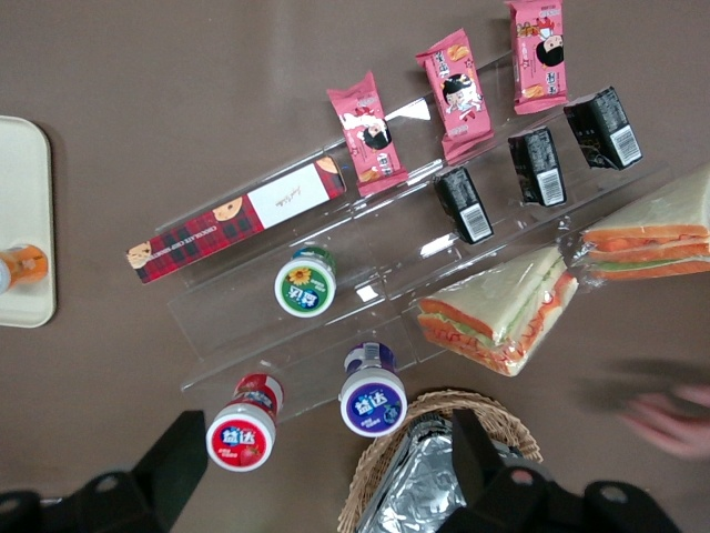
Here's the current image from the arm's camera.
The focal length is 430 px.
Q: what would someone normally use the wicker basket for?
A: holding or carrying things
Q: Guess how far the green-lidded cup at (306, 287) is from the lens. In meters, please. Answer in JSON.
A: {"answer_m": 0.389}
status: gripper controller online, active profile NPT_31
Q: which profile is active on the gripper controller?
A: NPT_31
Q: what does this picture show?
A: it shows snacks, sandwiches and small lidded bottles arranged around a clear plastic organizer on a brownish table, with black gripper parts at the bottom edge.
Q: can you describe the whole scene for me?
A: a clear divided organizer sits on a brownish tabletop with pink snack packets, small black packages, a plaid cookie box, wrapped sandwiches and white-lidded bottles on and around it. a wicker basket holding something silvery is near the bottom, and part of a white tray with an orange bottle is on the left. black gripper parts poke in along the bottom, and a blurry hand shows at the right.
